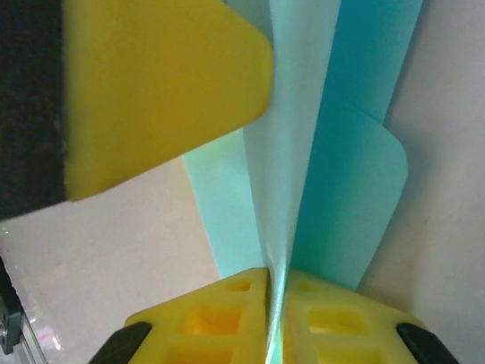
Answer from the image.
(1) Sideways move to line up with the paper plane located at (342, 186), please. (Unit: millimeters)
Solution: Right: 15 millimeters
(2) From where this photo was taken, how far away is the paper plane located at (342, 186) in millimeters?
Solution: 79 millimeters
